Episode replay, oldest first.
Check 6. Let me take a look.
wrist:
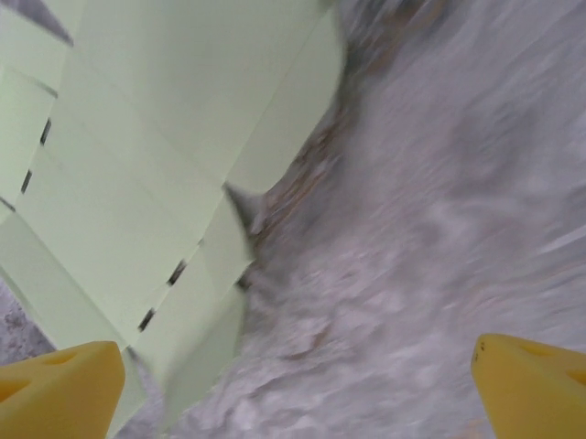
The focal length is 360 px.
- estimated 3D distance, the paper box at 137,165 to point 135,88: 4.5 centimetres
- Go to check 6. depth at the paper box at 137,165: 22.0 centimetres
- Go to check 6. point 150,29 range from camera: 19.5 centimetres
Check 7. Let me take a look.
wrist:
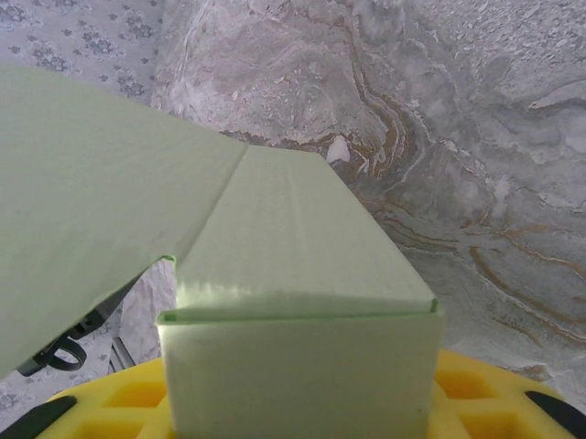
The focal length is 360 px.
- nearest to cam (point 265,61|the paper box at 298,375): The paper box at 298,375
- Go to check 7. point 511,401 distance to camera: 5.9 centimetres
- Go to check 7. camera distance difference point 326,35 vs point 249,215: 17.5 centimetres
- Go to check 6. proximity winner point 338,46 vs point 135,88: Point 338,46
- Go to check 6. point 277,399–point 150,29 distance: 22.0 centimetres
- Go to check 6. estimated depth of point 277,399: 20.6 centimetres
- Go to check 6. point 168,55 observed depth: 19.3 centimetres
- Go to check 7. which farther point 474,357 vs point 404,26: Point 404,26
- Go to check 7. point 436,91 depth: 17.4 centimetres
